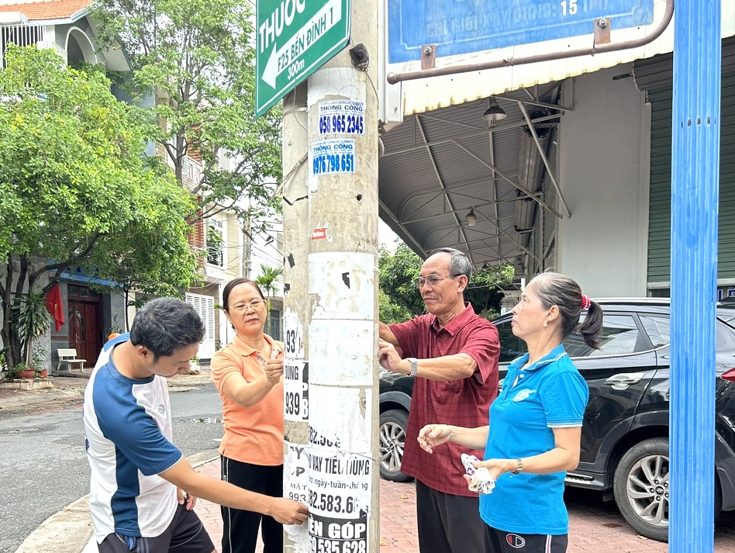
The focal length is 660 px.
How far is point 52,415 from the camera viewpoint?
1198cm

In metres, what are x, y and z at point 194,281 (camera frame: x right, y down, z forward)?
(-5.79, 0.18, 22.05)

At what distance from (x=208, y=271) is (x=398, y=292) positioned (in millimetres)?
9011

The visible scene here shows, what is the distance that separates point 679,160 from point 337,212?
0.98 meters

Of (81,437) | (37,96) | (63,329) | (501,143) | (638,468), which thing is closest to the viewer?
(638,468)

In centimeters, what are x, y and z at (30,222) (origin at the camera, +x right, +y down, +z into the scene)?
(-662, -105, 1298)

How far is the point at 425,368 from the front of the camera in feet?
8.64

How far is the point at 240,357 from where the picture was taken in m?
3.36

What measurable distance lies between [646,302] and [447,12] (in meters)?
3.82

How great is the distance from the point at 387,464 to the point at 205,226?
25194 mm

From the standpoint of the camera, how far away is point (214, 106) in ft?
68.9

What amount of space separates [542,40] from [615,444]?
3874 millimetres

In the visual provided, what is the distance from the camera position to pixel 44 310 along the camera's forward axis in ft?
55.4

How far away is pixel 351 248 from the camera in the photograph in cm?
202

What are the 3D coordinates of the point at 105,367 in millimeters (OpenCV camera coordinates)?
(-972, 336, 2445)

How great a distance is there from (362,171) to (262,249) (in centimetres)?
3725

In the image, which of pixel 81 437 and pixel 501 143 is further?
pixel 501 143

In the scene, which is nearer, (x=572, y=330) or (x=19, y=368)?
(x=572, y=330)

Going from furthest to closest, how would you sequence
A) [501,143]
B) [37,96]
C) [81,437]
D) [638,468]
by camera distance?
[37,96] → [501,143] → [81,437] → [638,468]

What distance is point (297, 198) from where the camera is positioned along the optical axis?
228cm

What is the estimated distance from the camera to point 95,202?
14.0 meters

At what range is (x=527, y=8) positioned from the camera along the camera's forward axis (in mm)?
2184

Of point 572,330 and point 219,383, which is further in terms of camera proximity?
point 219,383
